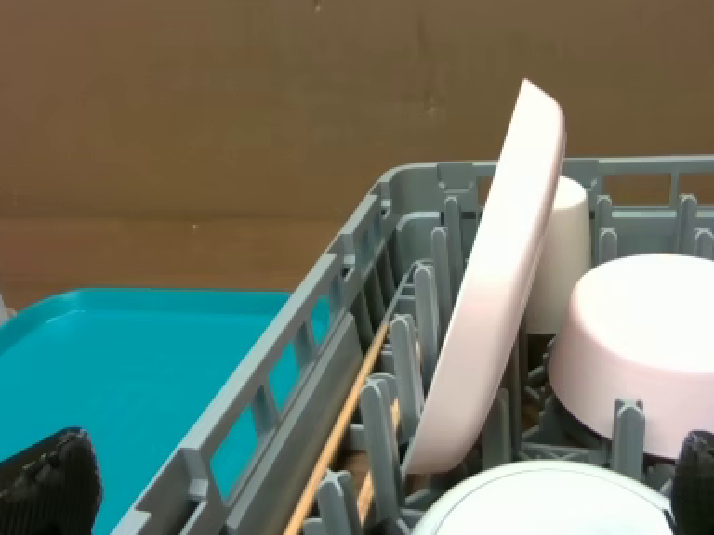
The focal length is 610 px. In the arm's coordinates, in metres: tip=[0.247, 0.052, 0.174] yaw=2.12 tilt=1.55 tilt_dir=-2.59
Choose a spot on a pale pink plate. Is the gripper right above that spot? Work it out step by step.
Pale pink plate: pixel (497, 279)
Where the gripper would land: below the picture
Gap right in the picture ≈ 0.036 m
Gap up in the picture ≈ 0.114 m
Picture right, in the arm's axes = (cos(yaw), sin(yaw)) = (cos(2.12), sin(2.12)) = (-0.522, 0.853)
Picture up, in the arm's axes = (-sin(yaw), cos(yaw)) = (-0.853, -0.522)
Move = gap right × picture right + gap up × picture up = 0.036 × (-0.522, 0.853) + 0.114 × (-0.853, -0.522) = (-0.116, -0.029) m
Target = tip + move = (0.247, 0.052) + (-0.116, -0.029) = (0.131, 0.023) m
Length of the move = √((-0.116)² + (-0.029)²) = 0.120 m
Lined up (within 0.02 m)? 0.120 ≥ 0.02, so no
